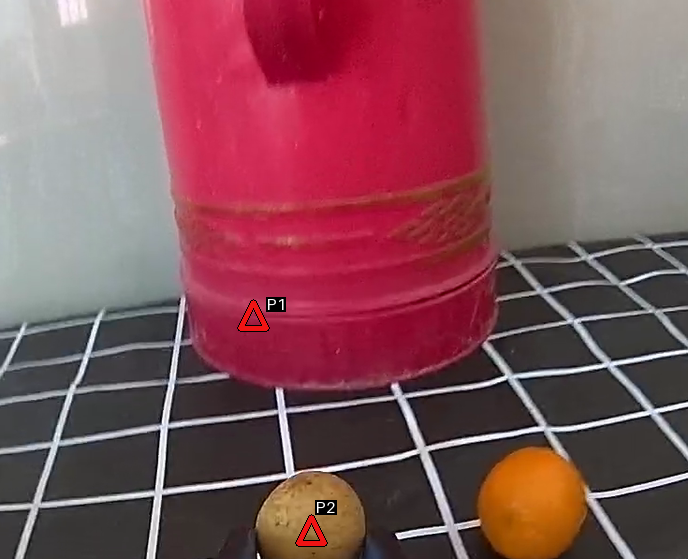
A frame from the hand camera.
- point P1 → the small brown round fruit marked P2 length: 6.1 in
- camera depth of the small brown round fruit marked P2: 5.1 in
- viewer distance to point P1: 10.9 in
